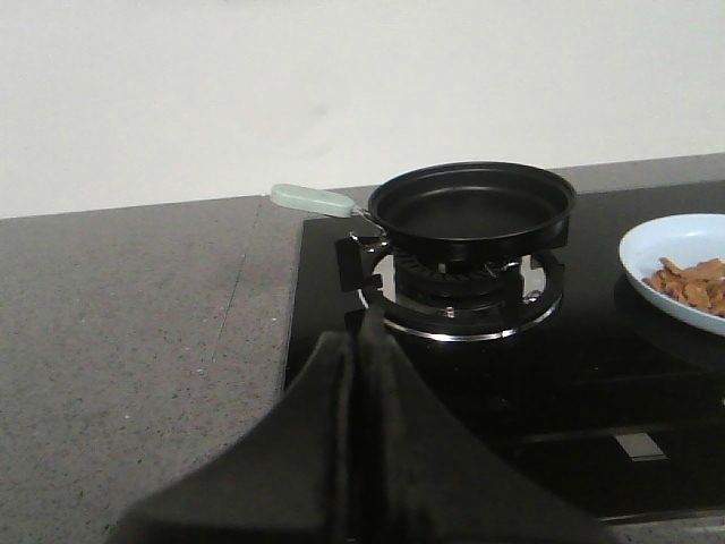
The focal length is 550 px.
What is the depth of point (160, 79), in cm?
66.3
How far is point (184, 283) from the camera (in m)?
0.550
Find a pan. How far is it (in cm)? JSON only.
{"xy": [461, 215], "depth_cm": 49.1}
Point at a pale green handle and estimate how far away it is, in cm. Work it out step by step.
Location: (296, 197)
Endpoints: (270, 191), (354, 208)
Apparent size = √((354 − 270)² + (208 − 191)²) = 86 px
Actual size ≈ 6.4 cm
Distance = focal length × actual size / apparent size = 550 × 6.4 / 86 = 40.9 cm
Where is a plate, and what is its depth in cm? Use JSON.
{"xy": [691, 238], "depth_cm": 51.4}
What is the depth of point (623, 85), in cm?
69.9
